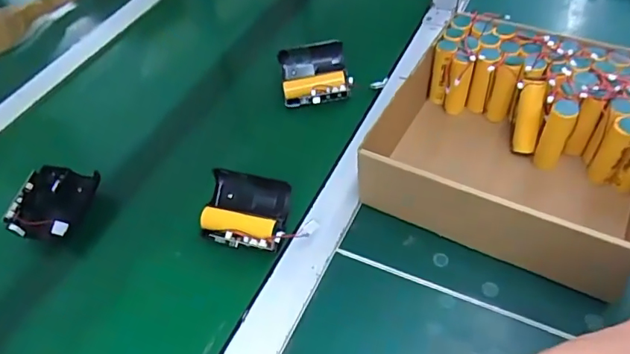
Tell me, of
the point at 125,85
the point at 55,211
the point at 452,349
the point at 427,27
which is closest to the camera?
the point at 452,349

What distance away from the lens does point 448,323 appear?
40.0 cm

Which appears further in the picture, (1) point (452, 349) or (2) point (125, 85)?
(2) point (125, 85)

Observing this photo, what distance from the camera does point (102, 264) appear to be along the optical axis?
0.455 m

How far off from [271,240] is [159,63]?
1.832ft

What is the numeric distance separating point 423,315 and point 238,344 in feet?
0.507

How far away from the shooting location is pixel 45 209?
0.502 meters

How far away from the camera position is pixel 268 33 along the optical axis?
104.2 cm

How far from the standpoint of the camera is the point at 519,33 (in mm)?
509

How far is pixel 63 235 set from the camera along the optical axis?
476 mm

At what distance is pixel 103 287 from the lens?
0.442 m

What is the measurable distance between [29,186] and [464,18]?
0.484 meters

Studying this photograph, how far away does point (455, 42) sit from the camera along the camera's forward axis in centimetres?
51.6

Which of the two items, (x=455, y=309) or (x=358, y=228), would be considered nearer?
(x=455, y=309)

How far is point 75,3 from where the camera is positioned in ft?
2.577

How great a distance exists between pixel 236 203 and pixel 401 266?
16.7cm

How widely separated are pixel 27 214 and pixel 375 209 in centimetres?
35.4

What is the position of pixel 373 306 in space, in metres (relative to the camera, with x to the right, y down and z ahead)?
(0.049, 0.110, 0.415)

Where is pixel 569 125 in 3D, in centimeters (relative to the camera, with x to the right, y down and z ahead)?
(23.4, -4.7, 45.6)

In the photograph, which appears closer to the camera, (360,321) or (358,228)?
(360,321)

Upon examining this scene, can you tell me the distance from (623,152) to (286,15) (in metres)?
0.788

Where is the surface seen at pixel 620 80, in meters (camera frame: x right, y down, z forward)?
(0.275, -0.086, 0.447)

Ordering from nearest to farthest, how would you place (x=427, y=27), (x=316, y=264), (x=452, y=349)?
(x=452, y=349) → (x=316, y=264) → (x=427, y=27)
